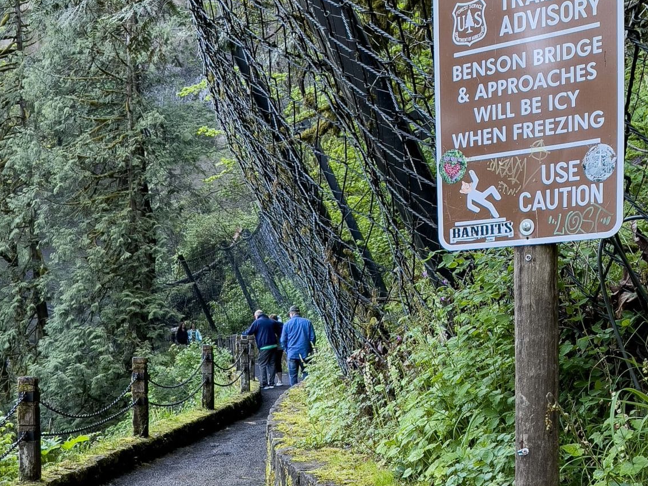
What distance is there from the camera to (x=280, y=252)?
909 centimetres

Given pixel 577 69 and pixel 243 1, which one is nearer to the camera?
pixel 577 69

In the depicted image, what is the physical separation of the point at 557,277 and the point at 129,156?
56.3ft

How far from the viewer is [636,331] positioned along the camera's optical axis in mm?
2729

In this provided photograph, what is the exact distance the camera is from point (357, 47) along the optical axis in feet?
12.2

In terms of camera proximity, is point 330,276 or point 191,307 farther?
point 191,307

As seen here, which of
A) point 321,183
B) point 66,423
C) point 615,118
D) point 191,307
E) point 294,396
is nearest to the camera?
point 615,118

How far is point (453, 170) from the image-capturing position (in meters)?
2.42

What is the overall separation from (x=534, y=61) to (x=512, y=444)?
1.41 meters

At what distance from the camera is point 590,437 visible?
2630 millimetres

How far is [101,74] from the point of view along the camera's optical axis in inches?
753

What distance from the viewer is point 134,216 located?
61.6 ft

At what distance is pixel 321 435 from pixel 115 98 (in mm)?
16029

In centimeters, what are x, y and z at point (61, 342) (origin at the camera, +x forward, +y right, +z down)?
(1768, -584, 222)

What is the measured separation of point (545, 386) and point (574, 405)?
1.99ft

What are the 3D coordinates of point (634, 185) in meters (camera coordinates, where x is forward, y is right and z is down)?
(3.66, 1.45, -0.27)

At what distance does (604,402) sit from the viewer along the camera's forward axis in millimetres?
2794

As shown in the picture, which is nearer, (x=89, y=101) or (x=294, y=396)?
(x=294, y=396)

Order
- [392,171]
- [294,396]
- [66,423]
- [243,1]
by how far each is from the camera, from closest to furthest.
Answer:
[392,171], [243,1], [294,396], [66,423]

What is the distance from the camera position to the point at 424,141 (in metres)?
3.57

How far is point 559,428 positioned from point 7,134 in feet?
65.8

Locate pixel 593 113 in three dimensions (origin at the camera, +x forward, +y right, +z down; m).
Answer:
(2.11, 0.72, -0.35)

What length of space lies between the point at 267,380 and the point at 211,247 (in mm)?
9052
